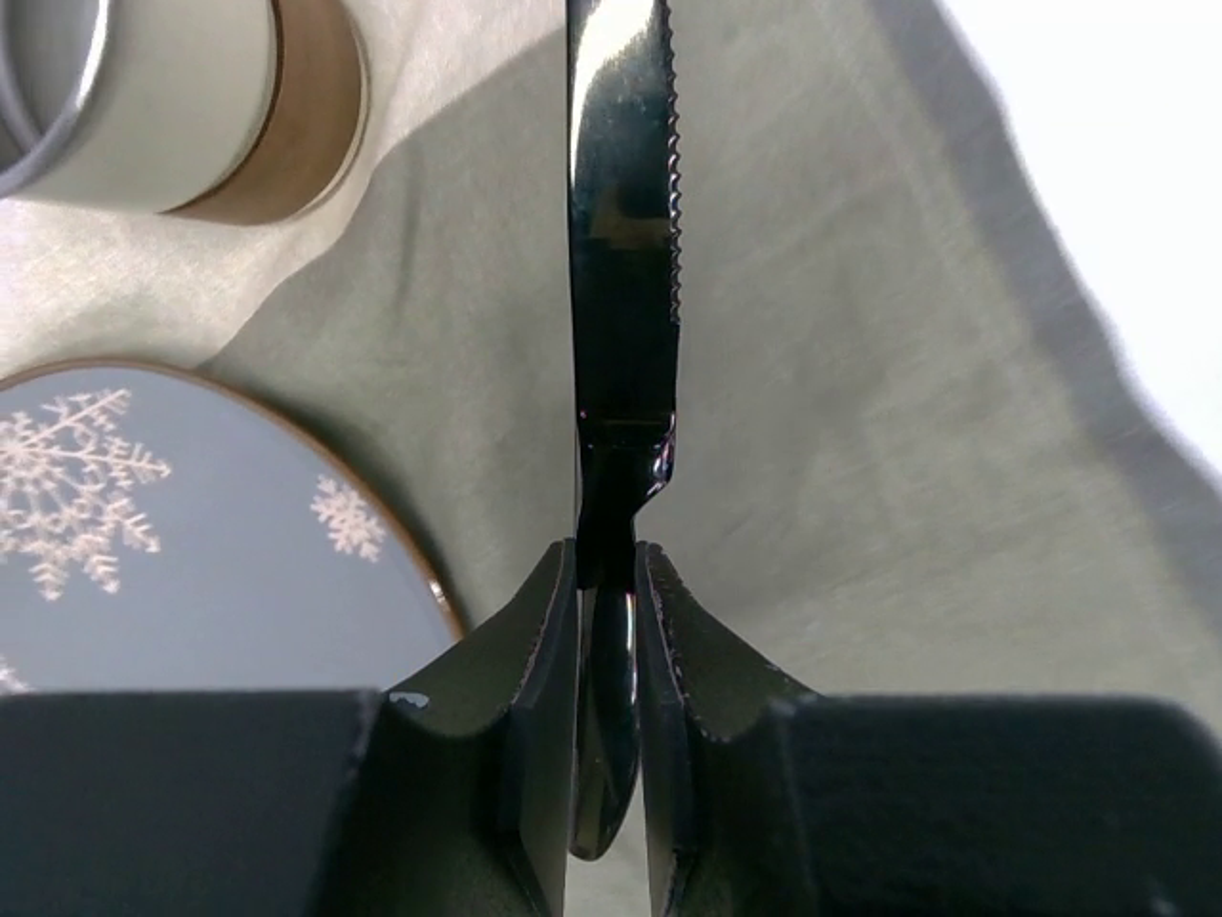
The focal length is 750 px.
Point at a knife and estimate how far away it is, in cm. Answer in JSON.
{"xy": [621, 77], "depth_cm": 11.9}
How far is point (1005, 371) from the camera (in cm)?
16.6
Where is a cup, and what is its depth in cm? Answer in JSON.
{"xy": [197, 109], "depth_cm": 13.6}
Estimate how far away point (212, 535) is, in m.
0.217
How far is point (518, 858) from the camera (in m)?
0.061
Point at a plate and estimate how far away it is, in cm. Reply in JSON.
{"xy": [193, 549], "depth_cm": 22.0}
